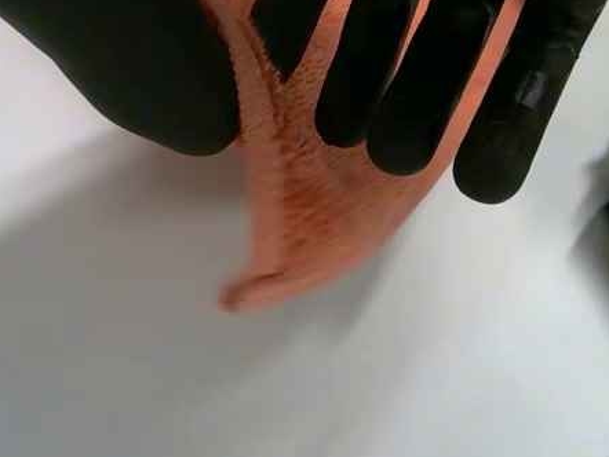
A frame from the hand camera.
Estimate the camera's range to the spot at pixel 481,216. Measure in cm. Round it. About 24 centimetres
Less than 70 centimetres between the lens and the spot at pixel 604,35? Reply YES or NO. YES
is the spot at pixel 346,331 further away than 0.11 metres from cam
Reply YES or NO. YES
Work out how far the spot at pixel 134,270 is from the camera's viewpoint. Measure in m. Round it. About 0.16 metres
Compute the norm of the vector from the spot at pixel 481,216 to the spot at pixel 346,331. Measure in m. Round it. About 0.09 metres
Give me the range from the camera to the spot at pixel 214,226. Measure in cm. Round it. About 18 centimetres
